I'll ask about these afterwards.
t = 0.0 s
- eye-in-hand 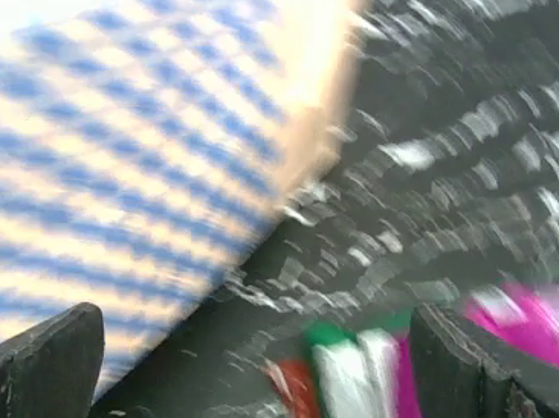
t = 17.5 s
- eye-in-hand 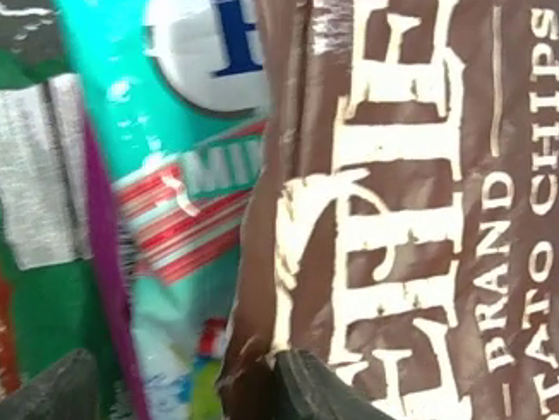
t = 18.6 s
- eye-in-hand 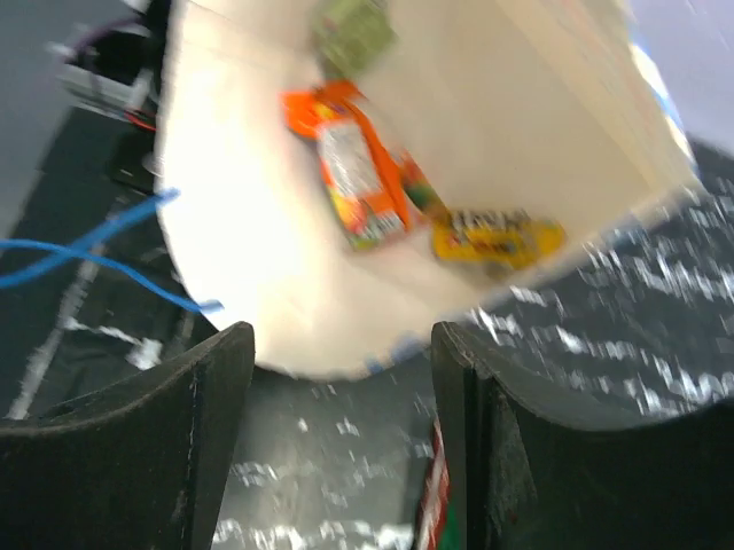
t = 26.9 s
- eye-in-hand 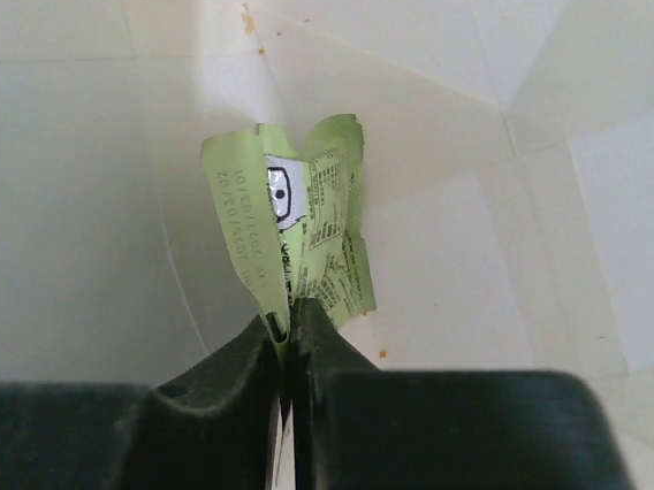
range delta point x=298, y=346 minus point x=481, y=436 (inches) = 3
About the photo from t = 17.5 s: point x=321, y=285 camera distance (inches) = 6
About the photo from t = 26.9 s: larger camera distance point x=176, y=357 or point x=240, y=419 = point x=176, y=357
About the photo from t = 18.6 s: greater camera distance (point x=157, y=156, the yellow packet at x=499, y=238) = yellow packet at x=499, y=238
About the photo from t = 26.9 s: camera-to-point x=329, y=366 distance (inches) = 3
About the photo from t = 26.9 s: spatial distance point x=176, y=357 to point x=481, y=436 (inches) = 5
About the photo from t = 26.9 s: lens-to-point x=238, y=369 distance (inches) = 3
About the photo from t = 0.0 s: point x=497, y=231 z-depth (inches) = 15
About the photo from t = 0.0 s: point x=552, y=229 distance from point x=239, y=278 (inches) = 8
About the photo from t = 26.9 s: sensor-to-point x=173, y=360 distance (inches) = 6
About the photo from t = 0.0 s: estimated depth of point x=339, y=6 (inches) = 13
